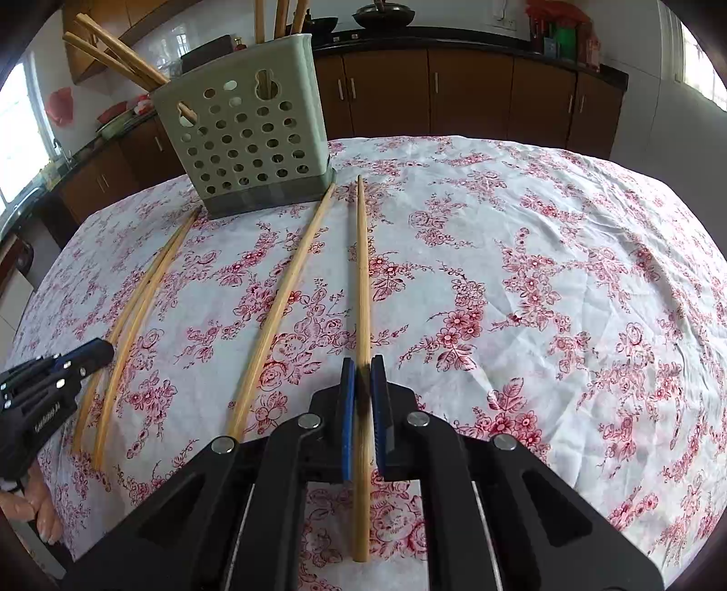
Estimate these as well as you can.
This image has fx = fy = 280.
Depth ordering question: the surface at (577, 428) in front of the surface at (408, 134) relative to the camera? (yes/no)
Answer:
Yes
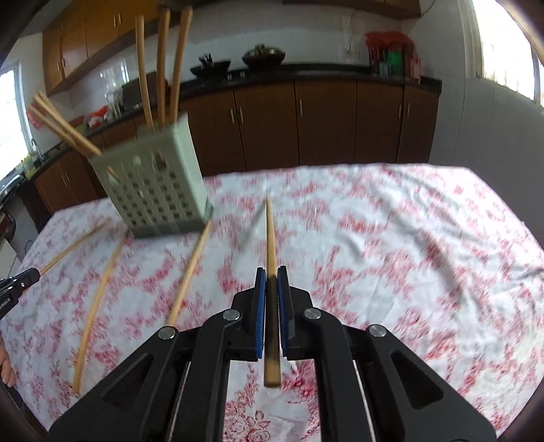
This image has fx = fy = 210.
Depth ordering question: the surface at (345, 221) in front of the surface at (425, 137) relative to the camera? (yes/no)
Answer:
Yes
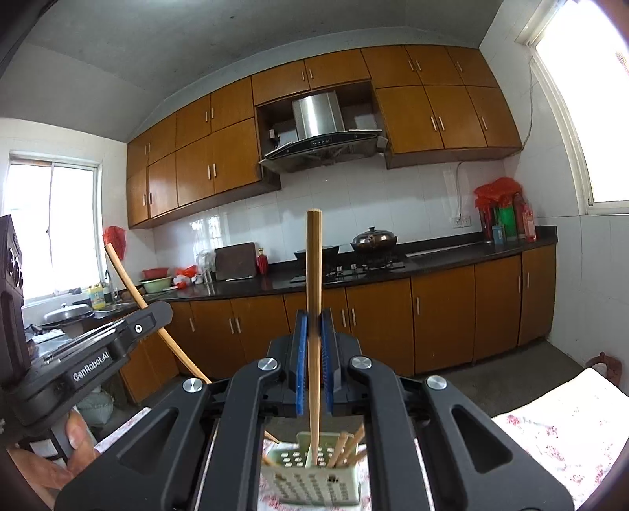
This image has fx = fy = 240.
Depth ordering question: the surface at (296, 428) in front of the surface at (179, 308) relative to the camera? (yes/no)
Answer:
Yes
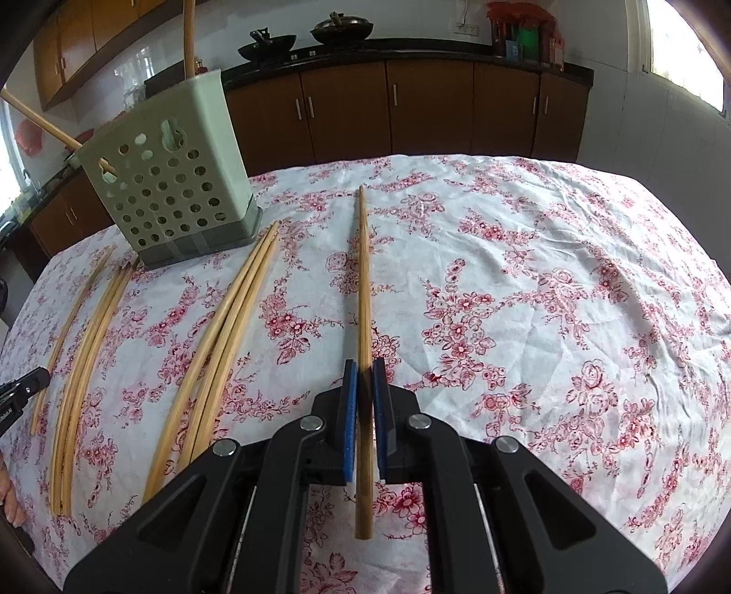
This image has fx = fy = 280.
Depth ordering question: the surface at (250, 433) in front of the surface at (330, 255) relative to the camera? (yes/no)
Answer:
Yes
